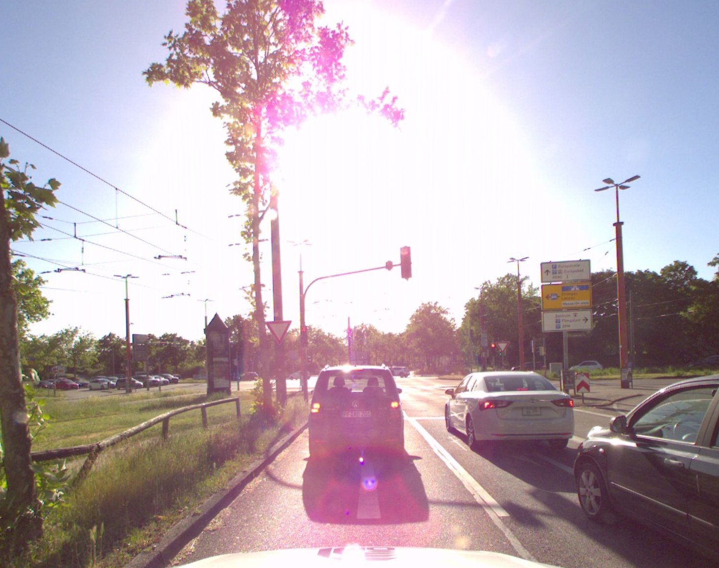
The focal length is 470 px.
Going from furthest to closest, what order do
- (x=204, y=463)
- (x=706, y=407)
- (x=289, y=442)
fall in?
(x=289, y=442) > (x=204, y=463) > (x=706, y=407)

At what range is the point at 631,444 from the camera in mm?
3906

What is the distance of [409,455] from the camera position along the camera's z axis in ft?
26.1

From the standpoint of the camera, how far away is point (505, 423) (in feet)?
26.0

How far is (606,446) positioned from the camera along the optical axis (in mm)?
4335

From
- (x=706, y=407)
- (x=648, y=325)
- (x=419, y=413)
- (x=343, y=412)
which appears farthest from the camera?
(x=648, y=325)

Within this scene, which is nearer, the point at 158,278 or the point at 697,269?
the point at 158,278

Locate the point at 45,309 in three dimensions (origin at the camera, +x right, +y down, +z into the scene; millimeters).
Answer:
(-19842, 1644, 29613)

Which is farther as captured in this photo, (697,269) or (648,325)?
(697,269)

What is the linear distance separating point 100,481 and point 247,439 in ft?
12.5

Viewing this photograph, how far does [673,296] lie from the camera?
60.0m

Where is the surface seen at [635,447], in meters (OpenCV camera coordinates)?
(2.35, 1.38, 3.93)

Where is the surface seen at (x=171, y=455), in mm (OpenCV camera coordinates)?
(-2834, 2517, 6730)

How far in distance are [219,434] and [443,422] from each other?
266 inches

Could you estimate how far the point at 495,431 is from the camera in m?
7.96

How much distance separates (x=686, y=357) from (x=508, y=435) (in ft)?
222

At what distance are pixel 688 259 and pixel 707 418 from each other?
255ft

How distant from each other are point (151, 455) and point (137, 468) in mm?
624

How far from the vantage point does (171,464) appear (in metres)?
5.43

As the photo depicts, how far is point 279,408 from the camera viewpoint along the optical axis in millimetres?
12433

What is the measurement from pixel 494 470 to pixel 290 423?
6.32 metres

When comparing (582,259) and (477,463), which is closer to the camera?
(477,463)

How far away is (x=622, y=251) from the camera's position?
3015cm
